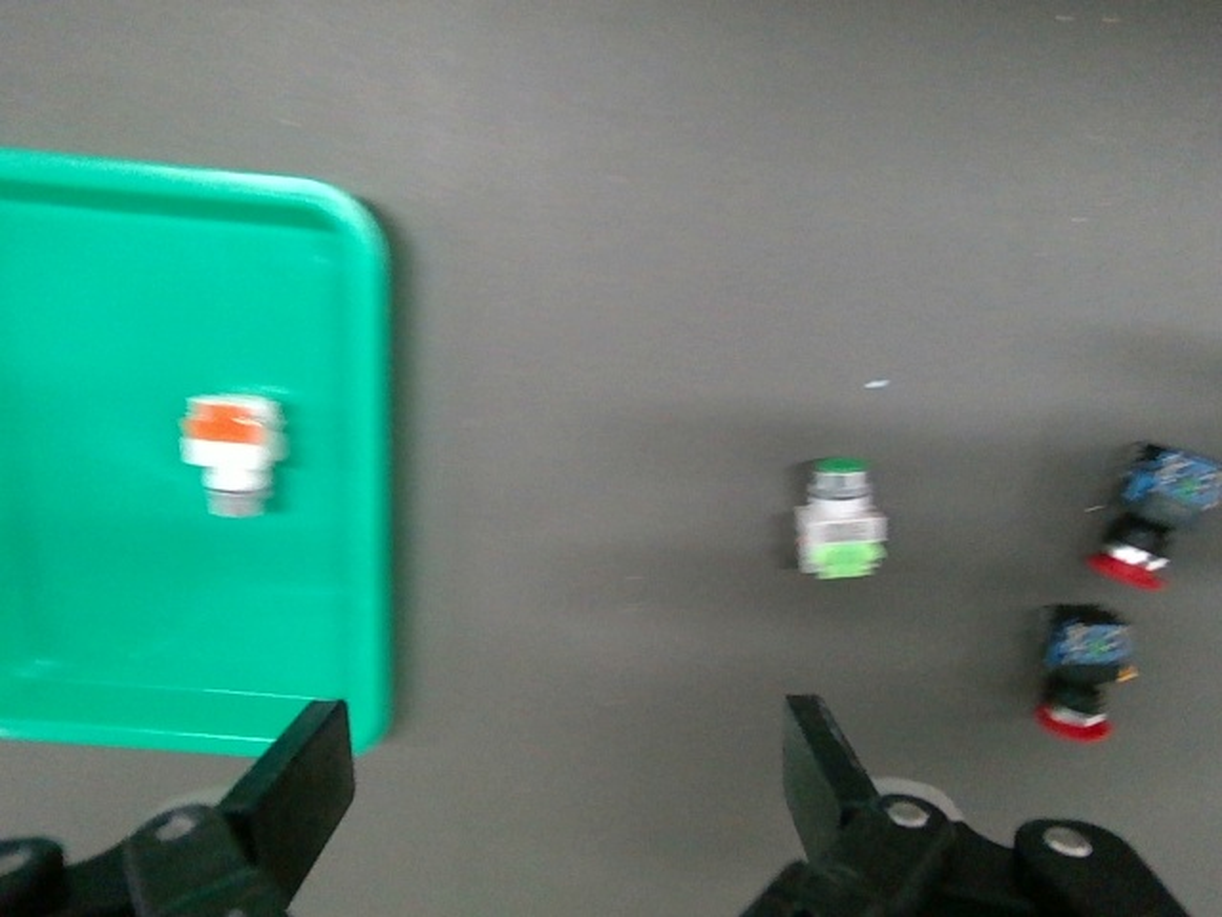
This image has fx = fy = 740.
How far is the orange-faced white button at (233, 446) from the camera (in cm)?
40.6
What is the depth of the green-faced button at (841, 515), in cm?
41.5
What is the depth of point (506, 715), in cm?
46.9
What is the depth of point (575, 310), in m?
0.398
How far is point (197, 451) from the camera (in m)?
0.389
